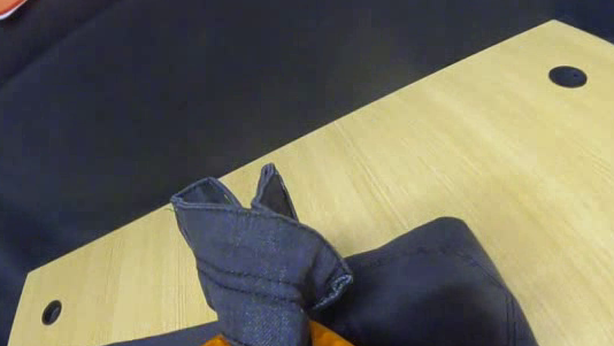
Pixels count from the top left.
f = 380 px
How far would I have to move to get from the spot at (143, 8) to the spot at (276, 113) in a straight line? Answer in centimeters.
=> The distance is about 23.9 centimeters.
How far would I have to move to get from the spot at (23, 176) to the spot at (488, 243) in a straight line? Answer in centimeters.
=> The distance is about 65.2 centimeters.
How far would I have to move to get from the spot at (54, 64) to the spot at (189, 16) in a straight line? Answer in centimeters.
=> The distance is about 18.6 centimeters.
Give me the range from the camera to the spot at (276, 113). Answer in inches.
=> 19.8 inches or so.
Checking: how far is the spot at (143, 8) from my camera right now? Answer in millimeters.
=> Approximately 349 millimeters.
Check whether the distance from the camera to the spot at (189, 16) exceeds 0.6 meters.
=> No
